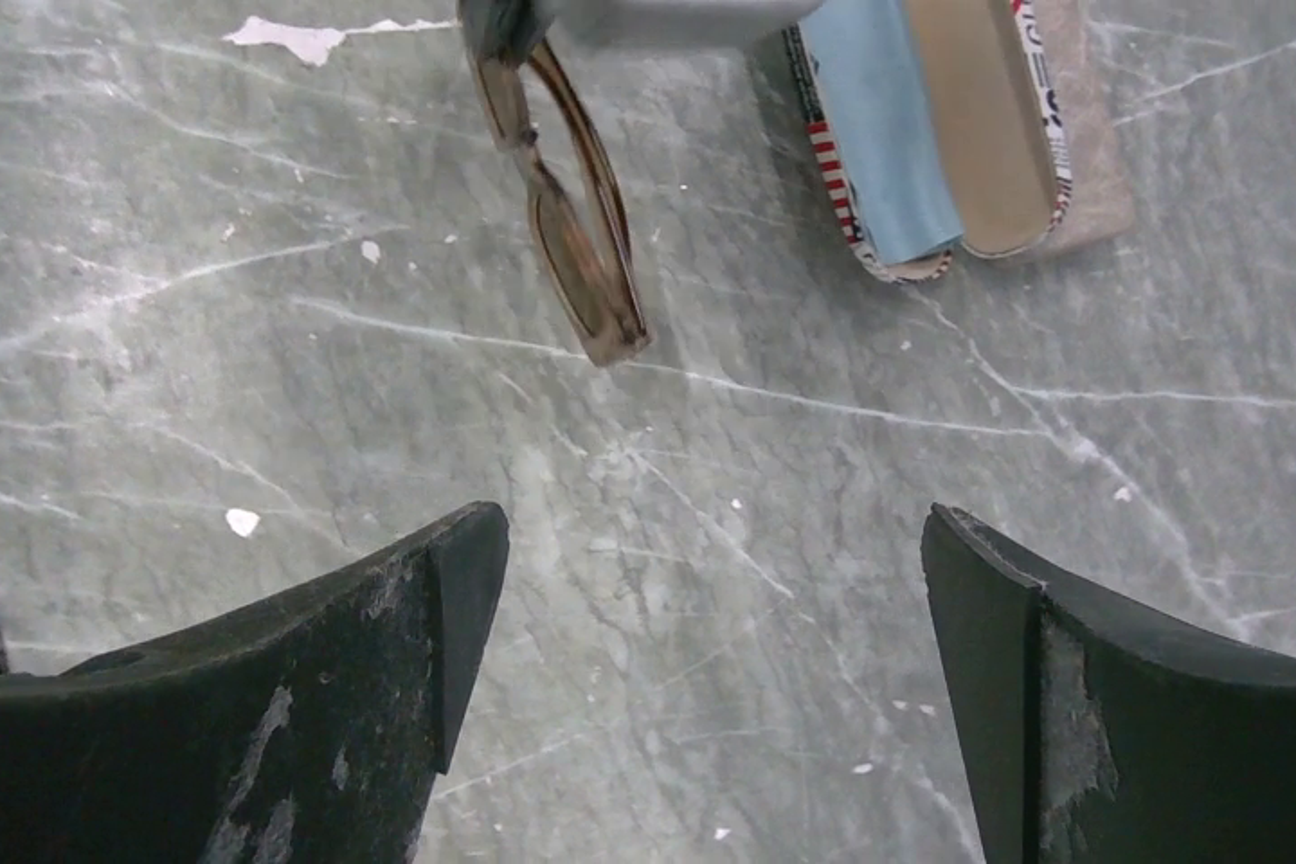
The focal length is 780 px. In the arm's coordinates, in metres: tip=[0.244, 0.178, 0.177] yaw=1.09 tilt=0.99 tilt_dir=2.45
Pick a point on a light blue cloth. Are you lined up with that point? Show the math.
Light blue cloth: at (870, 72)
Going straight down, the gripper lands at: (595, 511)
Offset right in the image ≈ 0.111 m
Offset up in the image ≈ 0.191 m
Image right, in the arm's axes = (cos(yaw), sin(yaw)) = (cos(1.09), sin(1.09)) = (0.462, 0.887)
Image up, in the arm's axes = (-sin(yaw), cos(yaw)) = (-0.887, 0.462)
Move = offset right * image right + offset up * image up = 0.111 * (0.462, 0.887) + 0.191 * (-0.887, 0.462) = (-0.118, 0.187) m
Goal = tip + move = (0.244, 0.178) + (-0.118, 0.187) = (0.126, 0.365) m
Length of the move = sqrt((-0.118)^2 + 0.187^2) = 0.221 m
Lined up (within 0.02 m)? 0.221 >= 0.02, so no
